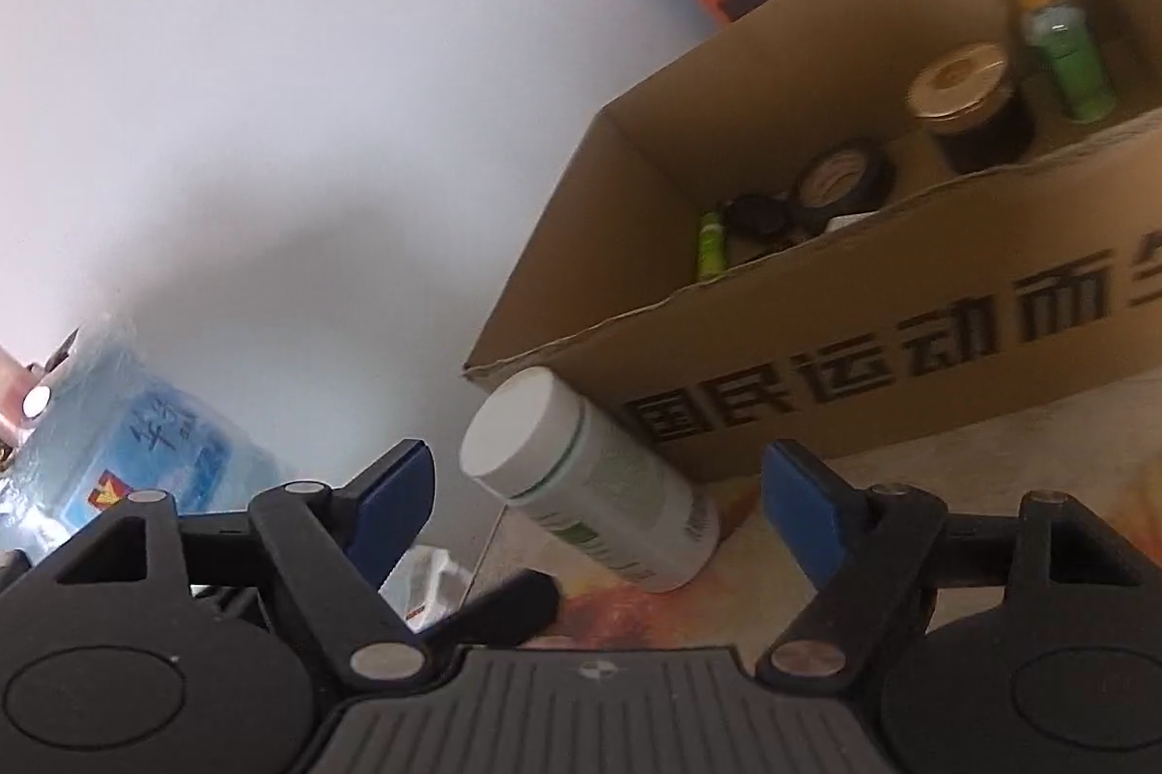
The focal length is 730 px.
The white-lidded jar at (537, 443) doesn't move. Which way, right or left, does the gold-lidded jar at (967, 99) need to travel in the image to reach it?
left
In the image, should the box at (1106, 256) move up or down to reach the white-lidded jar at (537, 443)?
down
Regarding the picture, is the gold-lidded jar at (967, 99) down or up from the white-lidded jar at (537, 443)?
up
